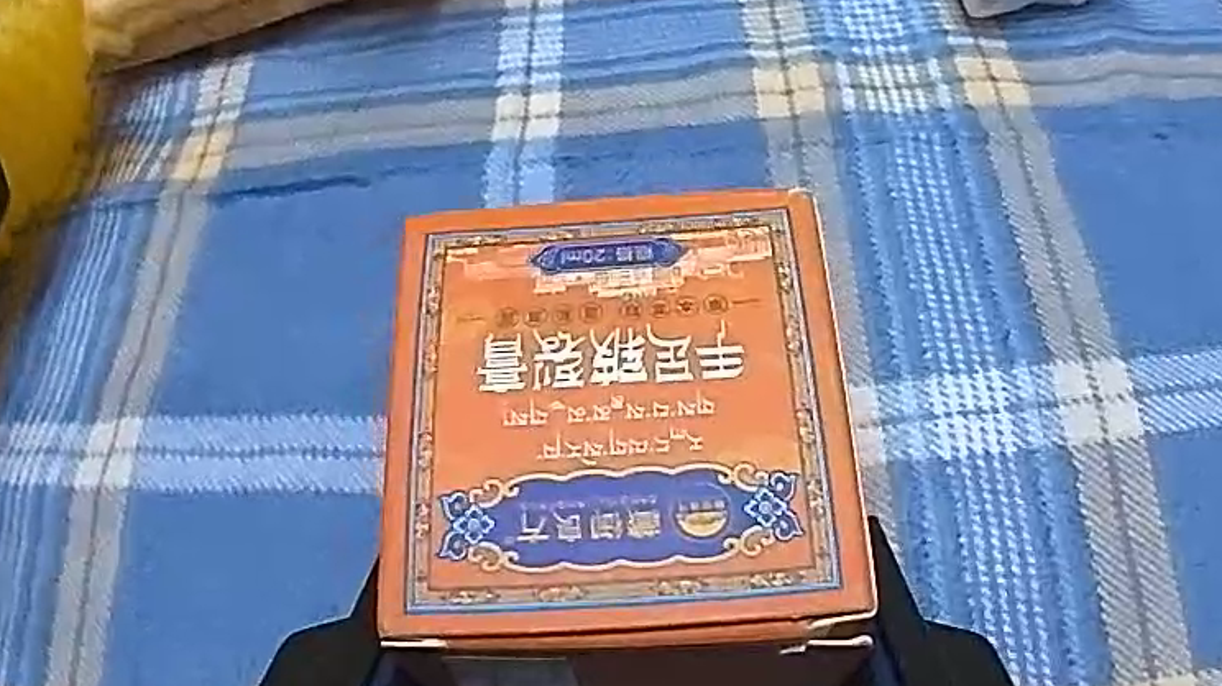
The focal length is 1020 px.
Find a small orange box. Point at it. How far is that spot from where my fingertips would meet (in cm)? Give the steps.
Where the fingertips would meet: at (655, 561), depth ≈ 12.9 cm
Small orange box: at (628, 517), depth ≈ 8.7 cm
Ahead = object depth - fingertip depth = 8.7 - 12.9 = -4.2 cm
Right of the fingertips ≈ -0.3 cm
Down from the fingertips ≈ -1.6 cm
Distance = √(ahead² + right² + down²) = √((-4.2)² + (-0.3)² + (-1.6)²) = 4.5 cm
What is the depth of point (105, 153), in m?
0.190
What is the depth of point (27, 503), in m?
0.143
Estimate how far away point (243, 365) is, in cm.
15.5
